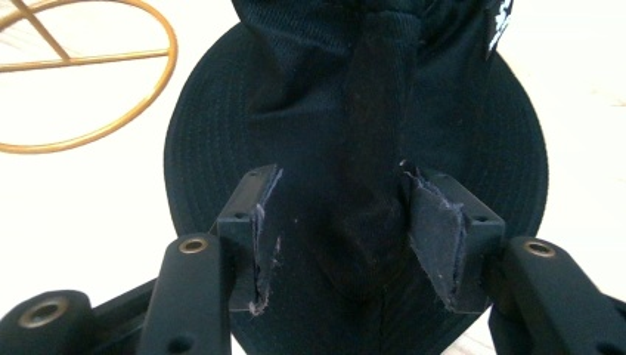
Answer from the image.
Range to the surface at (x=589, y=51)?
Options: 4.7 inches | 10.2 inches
10.2 inches
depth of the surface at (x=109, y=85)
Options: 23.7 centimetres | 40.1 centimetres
23.7 centimetres
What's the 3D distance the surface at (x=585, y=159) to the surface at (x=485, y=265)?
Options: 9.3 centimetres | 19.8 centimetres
19.8 centimetres
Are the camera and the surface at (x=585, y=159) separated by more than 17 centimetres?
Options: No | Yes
Yes
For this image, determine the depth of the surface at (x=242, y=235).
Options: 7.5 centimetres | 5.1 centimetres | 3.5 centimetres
7.5 centimetres
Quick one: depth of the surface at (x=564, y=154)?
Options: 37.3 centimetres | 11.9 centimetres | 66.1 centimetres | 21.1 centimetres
21.1 centimetres
